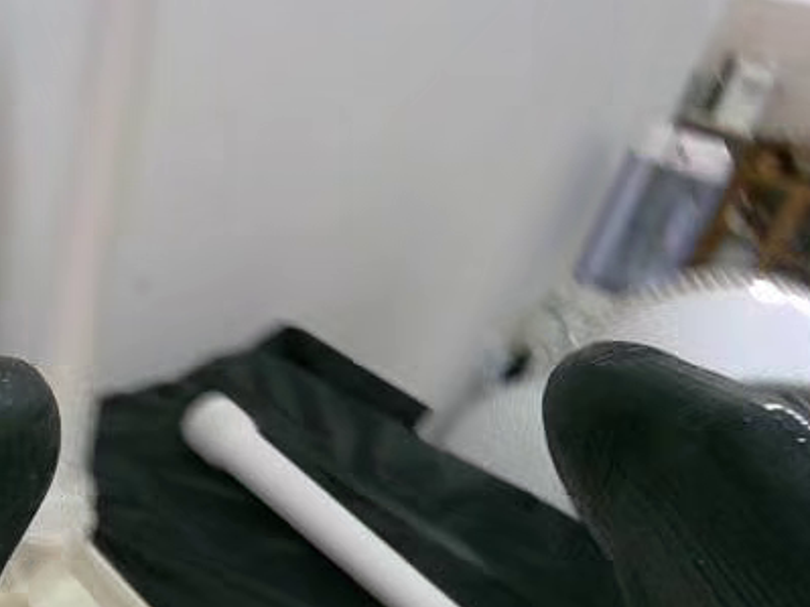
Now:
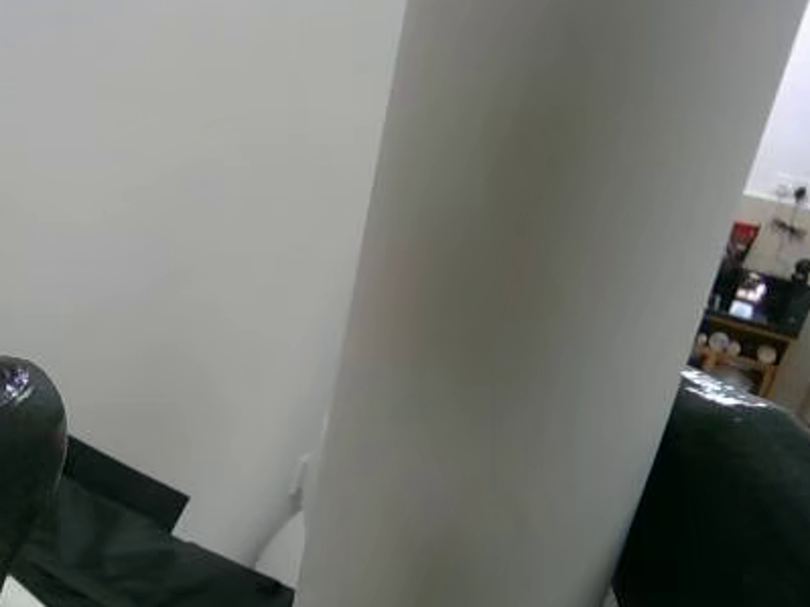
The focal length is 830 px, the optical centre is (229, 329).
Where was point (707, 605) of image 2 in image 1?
on the gripper
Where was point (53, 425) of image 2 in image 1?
on the gripper
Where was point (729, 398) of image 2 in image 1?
on the gripper
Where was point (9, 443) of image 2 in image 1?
on the gripper
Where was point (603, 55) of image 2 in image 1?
out of view
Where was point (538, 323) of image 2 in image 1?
out of view
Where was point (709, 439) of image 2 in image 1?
on the gripper
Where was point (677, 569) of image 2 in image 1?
on the gripper
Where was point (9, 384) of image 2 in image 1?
on the gripper
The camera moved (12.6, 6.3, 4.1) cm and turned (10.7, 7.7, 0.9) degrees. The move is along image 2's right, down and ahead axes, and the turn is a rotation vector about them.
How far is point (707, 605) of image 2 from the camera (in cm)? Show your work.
Same point in image 1: it moves with the camera, so can't triangulate
Depth by eye ≈ 7.2 cm
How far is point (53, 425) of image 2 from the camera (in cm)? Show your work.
Same point in image 1: it moves with the camera, so can't triangulate
Depth by eye ≈ 9.3 cm
